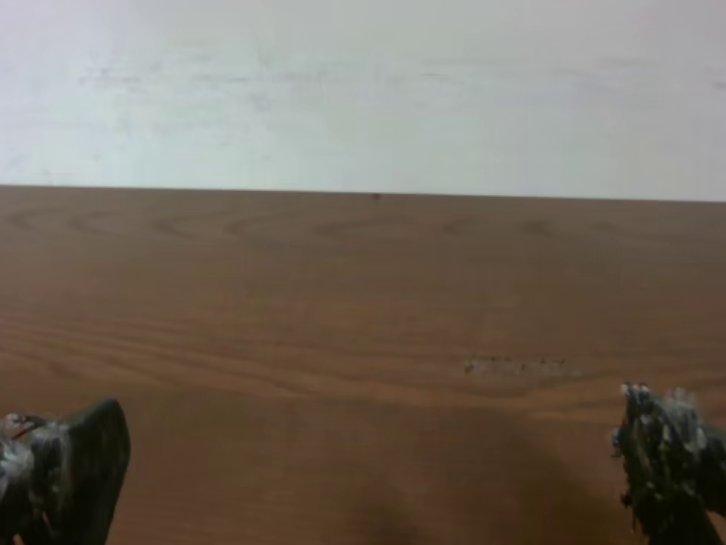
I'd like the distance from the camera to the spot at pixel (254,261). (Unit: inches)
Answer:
Around 19.0 inches
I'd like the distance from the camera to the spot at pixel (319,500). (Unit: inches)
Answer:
Around 10.5 inches
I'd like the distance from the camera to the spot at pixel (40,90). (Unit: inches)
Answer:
Around 23.2 inches
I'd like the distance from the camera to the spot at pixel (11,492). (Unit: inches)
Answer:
Around 2.5 inches
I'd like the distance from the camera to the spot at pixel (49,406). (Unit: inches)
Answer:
Around 13.0 inches
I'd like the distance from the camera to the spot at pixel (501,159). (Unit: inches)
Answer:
Around 21.7 inches
